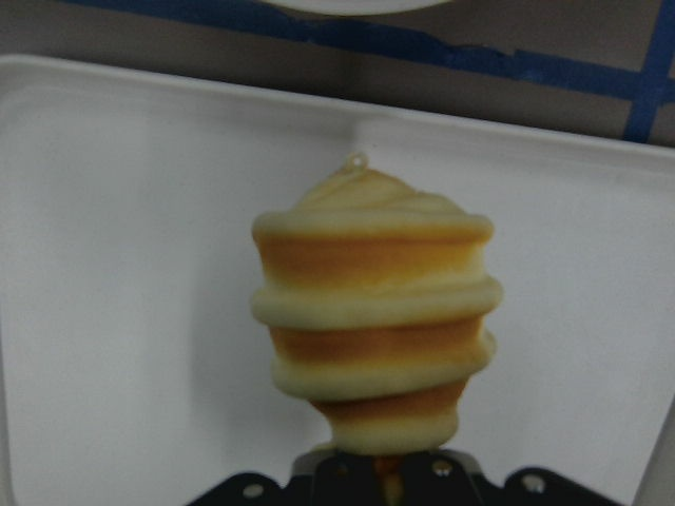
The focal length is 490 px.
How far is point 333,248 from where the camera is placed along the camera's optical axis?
107mm

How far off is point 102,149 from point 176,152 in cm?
2.6

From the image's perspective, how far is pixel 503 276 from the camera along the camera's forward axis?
0.636 ft

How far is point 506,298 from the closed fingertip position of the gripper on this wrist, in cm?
7.7

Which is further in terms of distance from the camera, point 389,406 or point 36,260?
point 36,260

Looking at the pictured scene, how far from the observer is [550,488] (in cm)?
10.2

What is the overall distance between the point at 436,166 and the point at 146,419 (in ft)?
0.524

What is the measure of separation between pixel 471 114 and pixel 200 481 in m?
0.193

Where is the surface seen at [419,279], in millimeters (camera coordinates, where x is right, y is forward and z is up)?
(18, 110, -6)

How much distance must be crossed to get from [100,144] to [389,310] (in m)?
0.131

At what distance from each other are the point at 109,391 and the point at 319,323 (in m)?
0.143

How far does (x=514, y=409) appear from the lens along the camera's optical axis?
21.1 centimetres

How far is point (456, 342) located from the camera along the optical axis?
11.2 cm

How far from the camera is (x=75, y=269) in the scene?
0.190m

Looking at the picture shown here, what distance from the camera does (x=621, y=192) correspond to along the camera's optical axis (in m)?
0.184

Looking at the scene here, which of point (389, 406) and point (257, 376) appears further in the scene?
point (257, 376)

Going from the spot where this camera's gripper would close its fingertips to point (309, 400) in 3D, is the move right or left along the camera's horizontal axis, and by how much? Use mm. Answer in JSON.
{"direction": "left", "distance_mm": 19}

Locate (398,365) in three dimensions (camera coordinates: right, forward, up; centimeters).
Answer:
(1.3, 10.7, -2.5)

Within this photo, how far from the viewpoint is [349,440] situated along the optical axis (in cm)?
11.3

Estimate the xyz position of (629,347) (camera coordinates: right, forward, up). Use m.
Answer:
(0.120, 0.204, -0.039)

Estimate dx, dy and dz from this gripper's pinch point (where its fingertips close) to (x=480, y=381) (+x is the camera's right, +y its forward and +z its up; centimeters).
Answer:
(4.8, 4.7, 0.4)

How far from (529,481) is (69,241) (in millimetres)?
174

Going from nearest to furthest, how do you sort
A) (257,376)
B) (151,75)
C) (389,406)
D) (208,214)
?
(389,406), (151,75), (208,214), (257,376)

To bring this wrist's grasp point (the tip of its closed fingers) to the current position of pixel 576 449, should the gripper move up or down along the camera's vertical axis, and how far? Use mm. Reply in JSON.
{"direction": "down", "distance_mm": 30}

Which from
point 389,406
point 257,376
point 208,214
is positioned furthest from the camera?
point 257,376

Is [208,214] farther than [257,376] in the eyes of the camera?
No

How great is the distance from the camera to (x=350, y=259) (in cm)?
10.7
